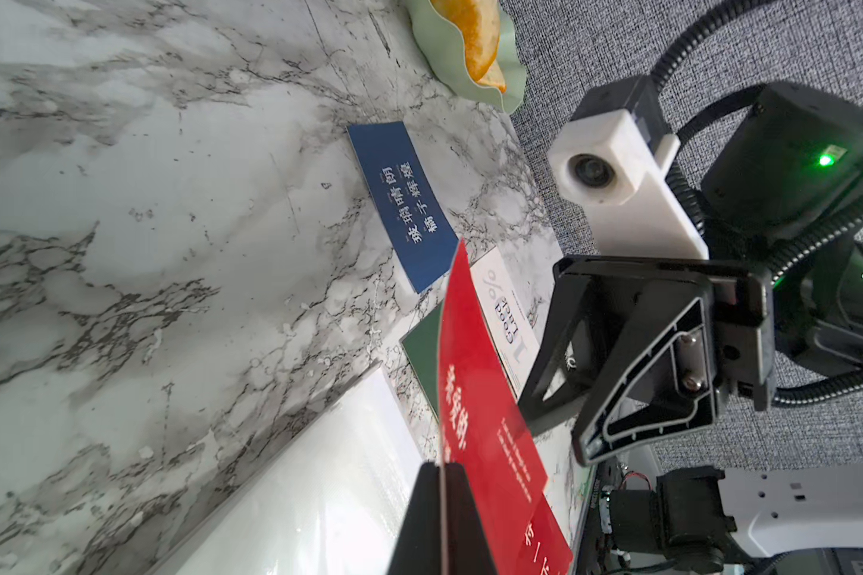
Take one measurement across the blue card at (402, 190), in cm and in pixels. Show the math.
Actual size ≈ 14.0 cm
Edge pixels: (373, 124), (440, 276)
Apparent size = sqrt((440 - 373)^2 + (276 - 124)^2) = 166 px
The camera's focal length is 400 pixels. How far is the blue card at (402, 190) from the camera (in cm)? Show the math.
Depth = focal length * actual size / apparent size = 400 * 14.0 / 166 = 33.7 cm
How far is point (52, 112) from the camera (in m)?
0.173
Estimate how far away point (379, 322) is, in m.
0.292
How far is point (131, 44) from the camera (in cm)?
20.7
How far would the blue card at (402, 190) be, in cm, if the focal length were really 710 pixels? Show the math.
Depth = focal length * actual size / apparent size = 710 * 14.0 / 166 = 59.9 cm
